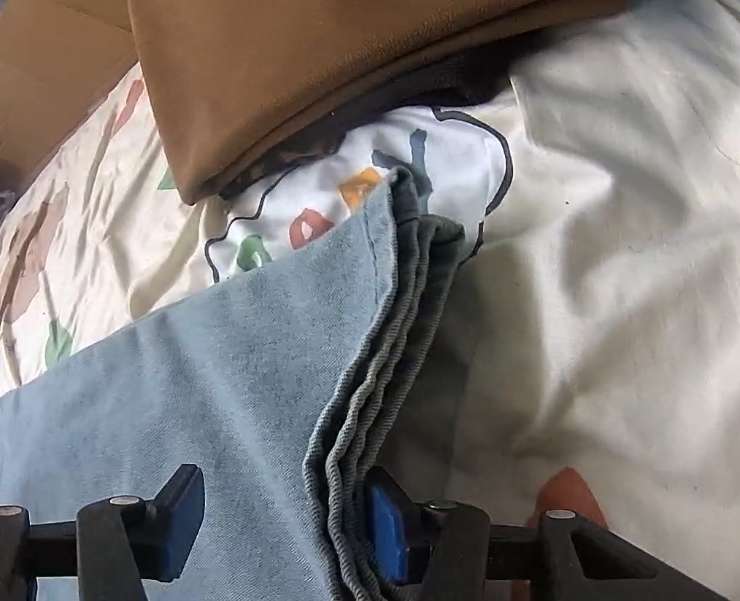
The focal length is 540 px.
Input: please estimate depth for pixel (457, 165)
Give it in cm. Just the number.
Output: 23.1
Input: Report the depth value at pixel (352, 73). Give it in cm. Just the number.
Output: 23.2
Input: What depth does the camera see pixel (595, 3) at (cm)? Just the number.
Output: 19.7
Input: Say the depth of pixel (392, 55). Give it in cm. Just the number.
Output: 22.3
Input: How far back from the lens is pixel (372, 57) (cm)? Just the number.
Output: 22.5
